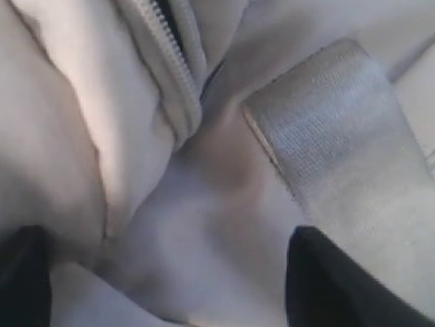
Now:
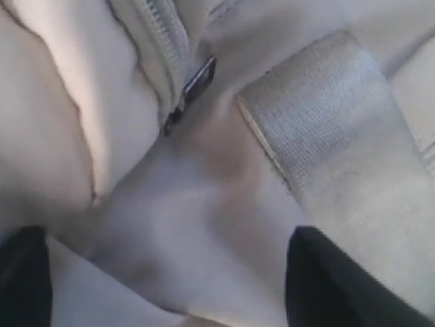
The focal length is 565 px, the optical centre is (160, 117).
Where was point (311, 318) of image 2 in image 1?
on the gripper
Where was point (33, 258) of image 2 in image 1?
on the gripper
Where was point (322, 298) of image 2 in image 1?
on the gripper
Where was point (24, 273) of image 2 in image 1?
on the gripper
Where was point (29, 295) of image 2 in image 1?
on the gripper
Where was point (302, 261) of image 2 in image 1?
on the gripper
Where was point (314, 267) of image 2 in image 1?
on the gripper
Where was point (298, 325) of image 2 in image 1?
on the gripper
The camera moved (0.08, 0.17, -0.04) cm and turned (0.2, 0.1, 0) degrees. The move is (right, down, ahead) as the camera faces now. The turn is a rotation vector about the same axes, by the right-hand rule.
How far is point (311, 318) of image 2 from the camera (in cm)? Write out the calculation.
In image 1: it moves with the camera, so can't triangulate
Depth ~ 10.5 cm
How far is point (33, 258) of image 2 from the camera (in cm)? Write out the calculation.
In image 1: it moves with the camera, so can't triangulate
Depth ~ 10.4 cm
